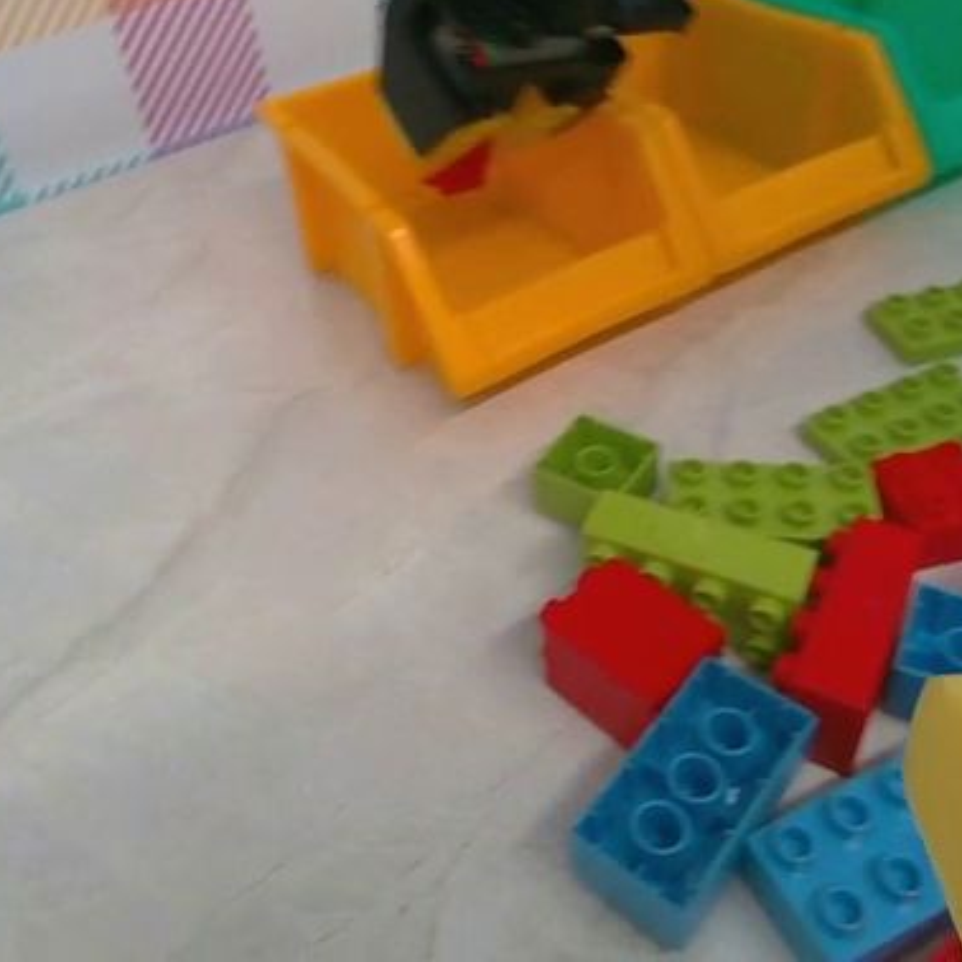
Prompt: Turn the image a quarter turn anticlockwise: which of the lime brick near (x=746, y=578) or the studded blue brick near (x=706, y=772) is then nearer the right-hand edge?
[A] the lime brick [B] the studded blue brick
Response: B

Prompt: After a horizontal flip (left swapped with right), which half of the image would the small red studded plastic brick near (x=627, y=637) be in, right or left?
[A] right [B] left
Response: B

